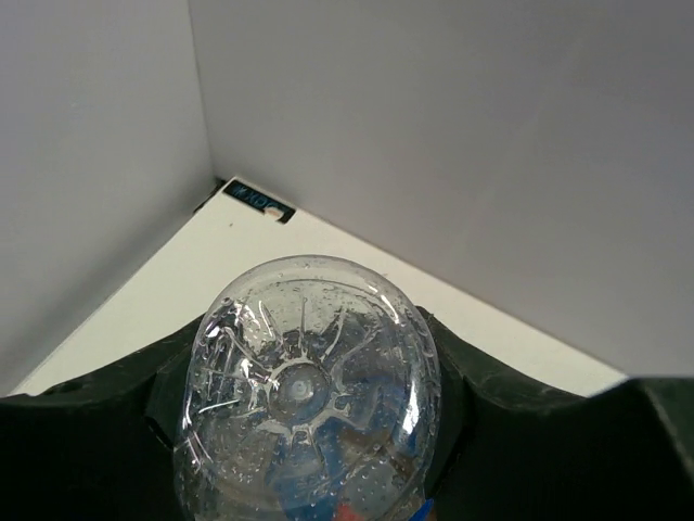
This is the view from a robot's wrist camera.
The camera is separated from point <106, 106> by forty-three centimetres.
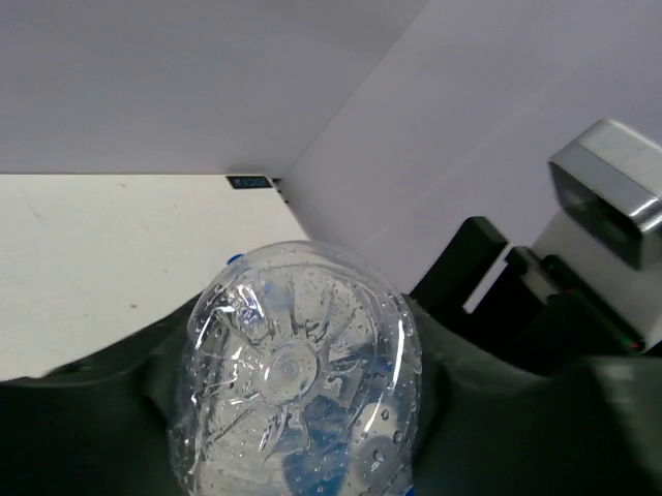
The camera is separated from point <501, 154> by sixty-five centimetres.
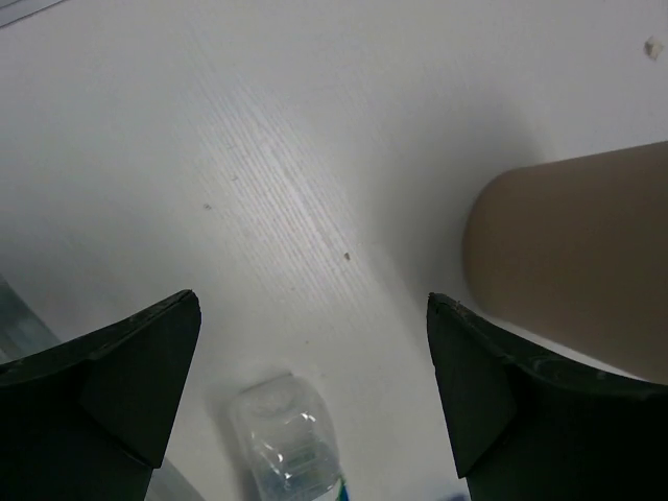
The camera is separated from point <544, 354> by nine centimetres.
